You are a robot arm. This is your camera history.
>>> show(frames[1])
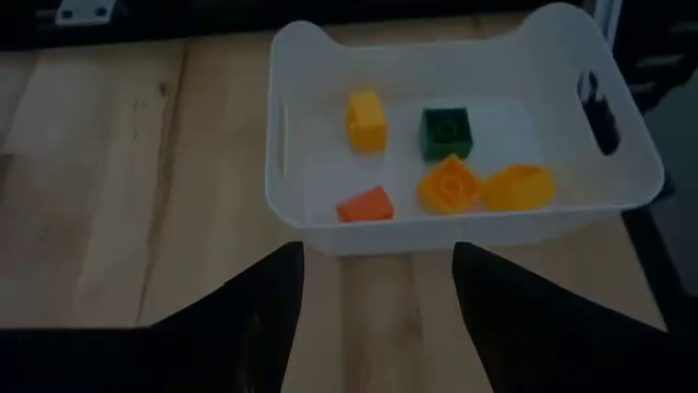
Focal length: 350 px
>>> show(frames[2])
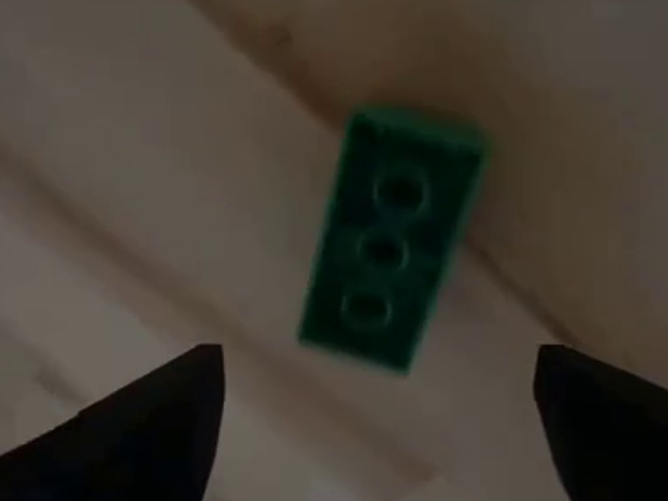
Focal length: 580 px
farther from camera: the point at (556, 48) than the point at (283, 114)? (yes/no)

no

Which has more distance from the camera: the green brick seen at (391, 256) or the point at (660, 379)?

the point at (660, 379)

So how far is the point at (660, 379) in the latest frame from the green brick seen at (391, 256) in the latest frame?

9.0 cm

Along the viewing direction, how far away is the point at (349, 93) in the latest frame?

15.1 cm

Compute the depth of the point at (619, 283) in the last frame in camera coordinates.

15.4 cm

